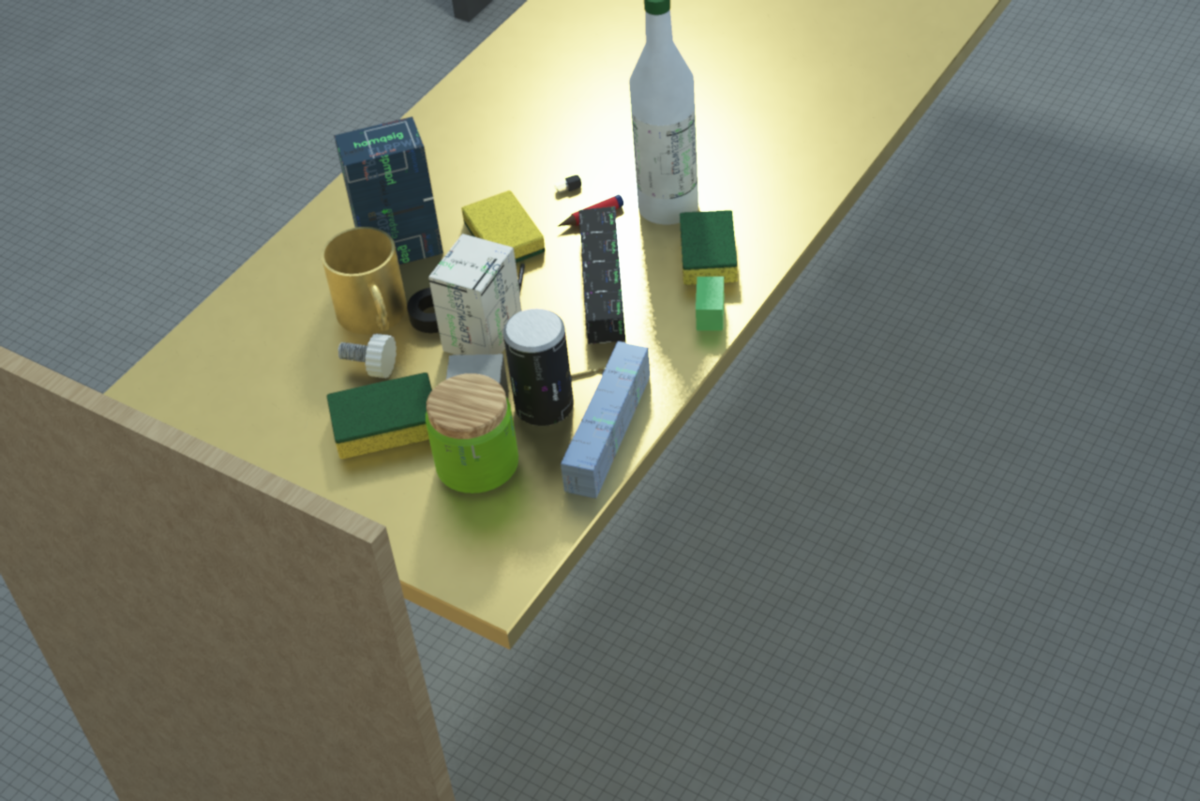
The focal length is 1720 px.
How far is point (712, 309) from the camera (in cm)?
193.9
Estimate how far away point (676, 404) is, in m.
1.887
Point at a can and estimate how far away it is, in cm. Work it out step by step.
Location: (539, 367)
Opposite edges: (531, 308), (547, 425)
Size in the image = √((547 - 531)² + (425 - 308)²) = 118 px
Actual size ≈ 13.2 cm
Distance from the camera = focal length · actual size / size in the image = 1720 · 13.2 / 118 = 192.4 cm
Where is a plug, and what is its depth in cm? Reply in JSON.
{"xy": [569, 184], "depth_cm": 214.2}
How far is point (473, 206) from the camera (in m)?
2.104
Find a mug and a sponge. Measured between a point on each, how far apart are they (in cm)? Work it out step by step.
Mug: at (366, 292), depth ≈ 195.2 cm
Sponge: at (708, 246), depth ≈ 201.7 cm
Offset in the image plane ≈ 39.6 cm
Depth offset = 201.7 - 195.2 = 6.5 cm
Total distance = √(offset in the image plane² + depth offset²) = √(39.6² + 6.5²) = 40.1 cm
